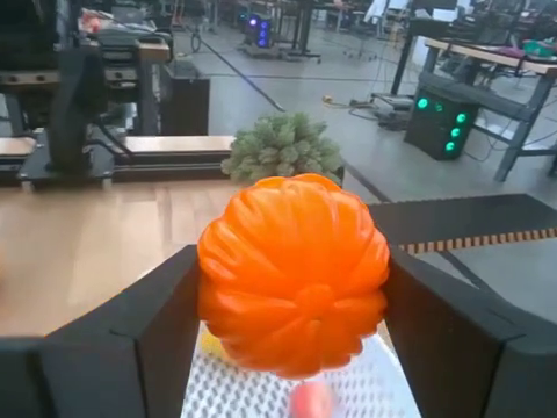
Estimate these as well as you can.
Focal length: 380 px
Query: I'm about to grab the pumpkin at x=293, y=251. How wide is it?
Result: Approximately 45 millimeters.
Query: What's the depth to the pumpkin at x=293, y=251?
Result: Approximately 90 millimeters.
